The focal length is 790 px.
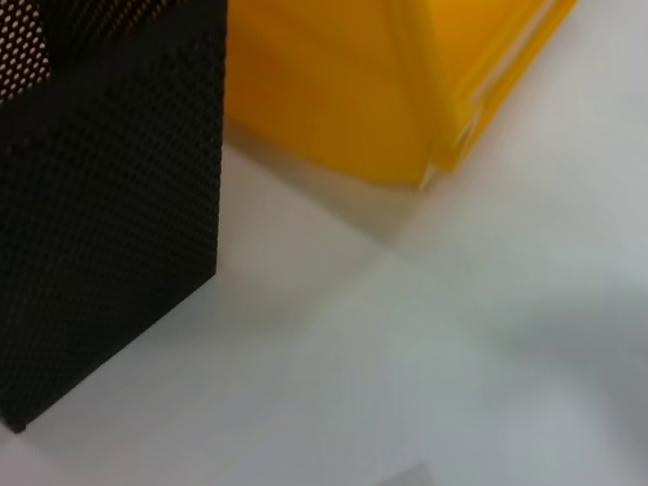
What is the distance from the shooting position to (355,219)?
25.7cm

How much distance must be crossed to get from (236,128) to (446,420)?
121mm

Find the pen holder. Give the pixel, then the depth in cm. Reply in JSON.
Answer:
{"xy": [74, 169], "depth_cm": 14.9}

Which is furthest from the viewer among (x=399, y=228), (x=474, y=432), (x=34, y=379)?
(x=399, y=228)

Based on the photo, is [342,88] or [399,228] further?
[399,228]

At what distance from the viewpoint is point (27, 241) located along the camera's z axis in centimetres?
15.3

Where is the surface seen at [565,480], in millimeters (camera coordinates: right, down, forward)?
(67, 66, 218)

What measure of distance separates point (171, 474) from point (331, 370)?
0.052 meters

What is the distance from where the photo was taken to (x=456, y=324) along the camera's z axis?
24.0 centimetres

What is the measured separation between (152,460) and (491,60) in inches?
5.55

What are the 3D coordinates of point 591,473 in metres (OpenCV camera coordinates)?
(0.075, 0.065, 0.220)

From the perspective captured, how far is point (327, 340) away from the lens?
232mm

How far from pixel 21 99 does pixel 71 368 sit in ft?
0.315

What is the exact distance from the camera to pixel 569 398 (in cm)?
23.2

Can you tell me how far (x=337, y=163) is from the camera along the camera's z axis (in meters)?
0.255

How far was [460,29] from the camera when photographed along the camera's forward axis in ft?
1.005

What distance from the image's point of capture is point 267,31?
22.5 centimetres

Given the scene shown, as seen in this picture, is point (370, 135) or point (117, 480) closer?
point (117, 480)
